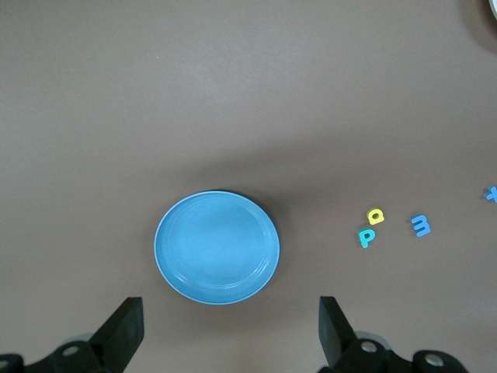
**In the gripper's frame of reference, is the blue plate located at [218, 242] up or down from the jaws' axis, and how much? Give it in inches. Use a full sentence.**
The gripper's vertical error to the blue plate located at [218, 242], expressed in its own frame, is 2.1 in down.

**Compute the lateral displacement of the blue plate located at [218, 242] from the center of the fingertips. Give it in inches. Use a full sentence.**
Laterally, the blue plate located at [218, 242] lies away from the gripper tips by 1.7 in to the left.

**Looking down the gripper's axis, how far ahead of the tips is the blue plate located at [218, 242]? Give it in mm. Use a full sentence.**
The axial distance from the jaws to the blue plate located at [218, 242] is 325 mm.

